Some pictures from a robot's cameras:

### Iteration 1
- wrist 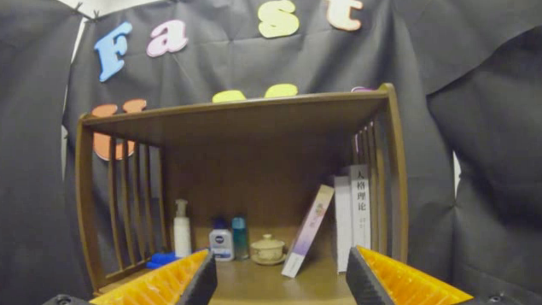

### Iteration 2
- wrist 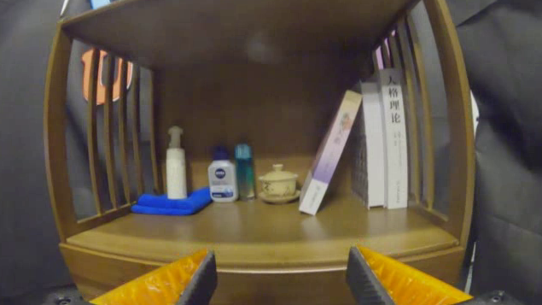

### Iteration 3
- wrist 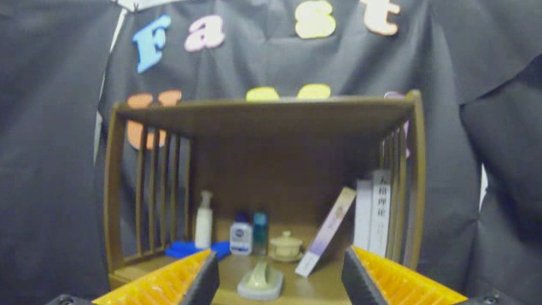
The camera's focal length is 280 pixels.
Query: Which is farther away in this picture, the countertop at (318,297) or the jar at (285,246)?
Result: the jar
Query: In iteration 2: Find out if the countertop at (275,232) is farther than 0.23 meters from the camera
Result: yes
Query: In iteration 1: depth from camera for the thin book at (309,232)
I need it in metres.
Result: about 0.530 meters
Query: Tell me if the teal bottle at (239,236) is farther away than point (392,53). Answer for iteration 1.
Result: no
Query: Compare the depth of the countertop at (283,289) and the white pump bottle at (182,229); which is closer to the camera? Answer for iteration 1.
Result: the countertop
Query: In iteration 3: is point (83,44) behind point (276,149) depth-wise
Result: yes
